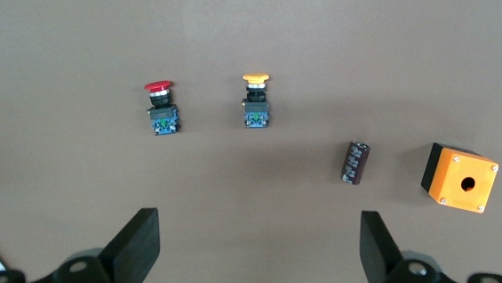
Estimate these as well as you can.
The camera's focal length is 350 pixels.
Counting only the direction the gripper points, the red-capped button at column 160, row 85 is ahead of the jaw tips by 0.343 m.
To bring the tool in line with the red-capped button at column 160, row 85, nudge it left.
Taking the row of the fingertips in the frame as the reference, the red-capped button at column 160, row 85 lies above it.
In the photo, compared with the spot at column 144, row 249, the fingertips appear higher.
